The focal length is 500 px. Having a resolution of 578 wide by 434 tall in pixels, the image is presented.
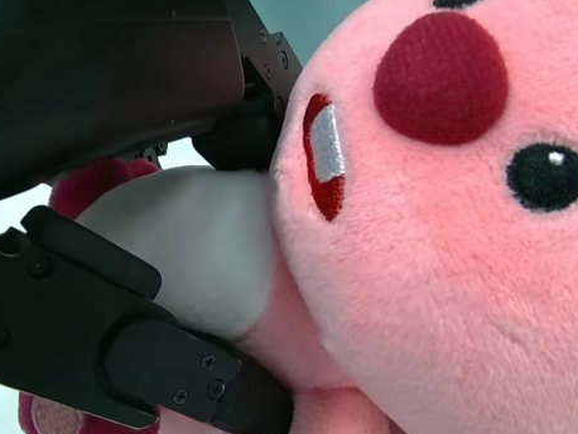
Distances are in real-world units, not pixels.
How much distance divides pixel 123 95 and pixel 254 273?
0.039 meters

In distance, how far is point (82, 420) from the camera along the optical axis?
0.083 m

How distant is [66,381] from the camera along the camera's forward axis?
76mm

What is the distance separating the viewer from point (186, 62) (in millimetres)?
78

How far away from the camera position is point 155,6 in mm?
73

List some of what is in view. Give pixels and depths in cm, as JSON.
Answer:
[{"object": "doll", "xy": [472, 254], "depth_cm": 7.0}]

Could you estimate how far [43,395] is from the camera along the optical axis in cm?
7.4

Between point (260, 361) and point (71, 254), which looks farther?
point (260, 361)

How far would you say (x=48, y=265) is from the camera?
0.237 ft

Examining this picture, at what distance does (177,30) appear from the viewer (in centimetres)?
7.6

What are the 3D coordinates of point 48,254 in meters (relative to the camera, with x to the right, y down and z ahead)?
(-0.036, 0.006, 0.073)

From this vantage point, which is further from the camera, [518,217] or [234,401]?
[234,401]

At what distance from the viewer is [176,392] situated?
8.7 centimetres

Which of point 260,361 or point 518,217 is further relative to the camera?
point 260,361

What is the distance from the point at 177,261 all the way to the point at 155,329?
15mm

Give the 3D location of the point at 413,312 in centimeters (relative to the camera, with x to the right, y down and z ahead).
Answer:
(1.8, 1.4, 7.3)

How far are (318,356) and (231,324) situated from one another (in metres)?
0.018

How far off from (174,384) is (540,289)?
0.060 m
